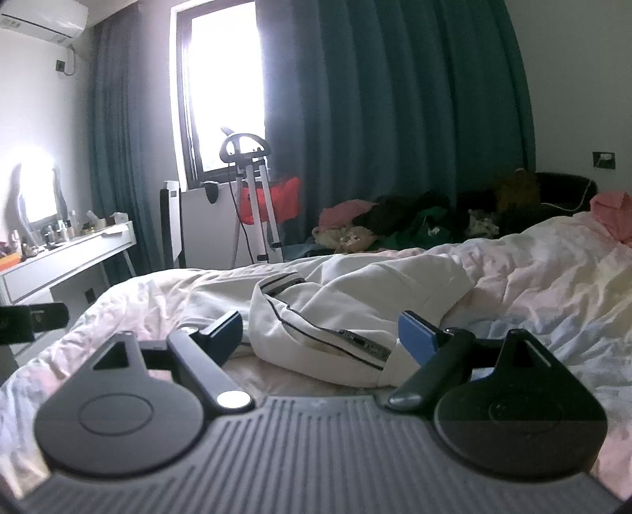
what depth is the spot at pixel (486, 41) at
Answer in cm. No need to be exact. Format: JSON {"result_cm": 121}
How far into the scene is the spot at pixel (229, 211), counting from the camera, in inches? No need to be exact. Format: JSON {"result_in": 69}
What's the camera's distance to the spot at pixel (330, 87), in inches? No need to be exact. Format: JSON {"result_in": 55}
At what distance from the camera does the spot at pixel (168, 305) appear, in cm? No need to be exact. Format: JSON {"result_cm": 58}
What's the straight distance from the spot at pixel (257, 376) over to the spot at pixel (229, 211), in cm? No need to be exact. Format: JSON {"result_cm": 154}
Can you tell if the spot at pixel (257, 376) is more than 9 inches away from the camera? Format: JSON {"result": true}
